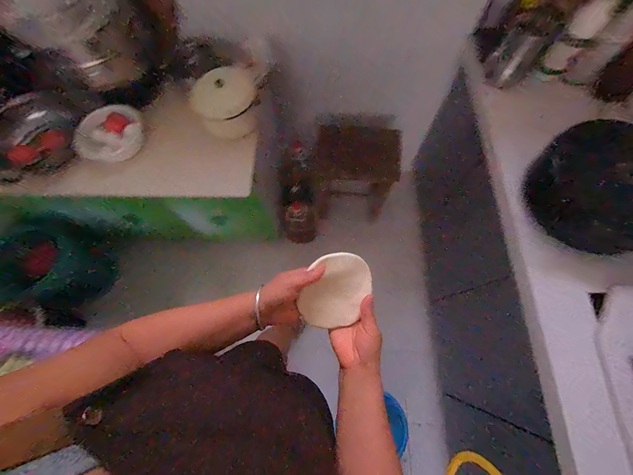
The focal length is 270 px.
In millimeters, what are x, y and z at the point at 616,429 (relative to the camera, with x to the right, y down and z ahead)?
(586, 376, 522)

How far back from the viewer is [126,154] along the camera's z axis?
2.792 ft

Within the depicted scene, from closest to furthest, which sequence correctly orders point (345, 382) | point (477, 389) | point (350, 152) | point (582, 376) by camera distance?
point (345, 382)
point (582, 376)
point (477, 389)
point (350, 152)

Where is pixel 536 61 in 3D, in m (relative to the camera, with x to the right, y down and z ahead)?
(0.632, -0.505, 0.771)

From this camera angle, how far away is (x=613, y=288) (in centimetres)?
59.4

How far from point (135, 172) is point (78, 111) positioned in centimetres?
21.1

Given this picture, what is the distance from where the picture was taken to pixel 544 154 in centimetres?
69.4

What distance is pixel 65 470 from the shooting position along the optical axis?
17.8 cm

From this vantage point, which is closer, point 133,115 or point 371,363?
point 371,363

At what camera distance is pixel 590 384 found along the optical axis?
57.4 cm

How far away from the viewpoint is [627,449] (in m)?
0.51

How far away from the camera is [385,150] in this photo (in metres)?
1.15

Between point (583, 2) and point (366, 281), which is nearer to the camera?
point (366, 281)

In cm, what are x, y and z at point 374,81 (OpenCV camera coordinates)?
(22.5, -61.0, 104.7)

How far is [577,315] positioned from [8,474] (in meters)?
0.92

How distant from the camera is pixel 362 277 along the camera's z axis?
429 mm

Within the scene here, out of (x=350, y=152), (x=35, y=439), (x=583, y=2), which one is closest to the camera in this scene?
(x=35, y=439)

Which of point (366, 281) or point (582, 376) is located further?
point (582, 376)

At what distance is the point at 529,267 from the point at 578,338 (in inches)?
7.71

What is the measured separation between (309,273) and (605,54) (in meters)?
1.05

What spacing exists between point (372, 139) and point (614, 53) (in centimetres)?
71.3

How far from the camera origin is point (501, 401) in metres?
0.80

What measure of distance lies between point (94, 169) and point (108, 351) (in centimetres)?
71.9
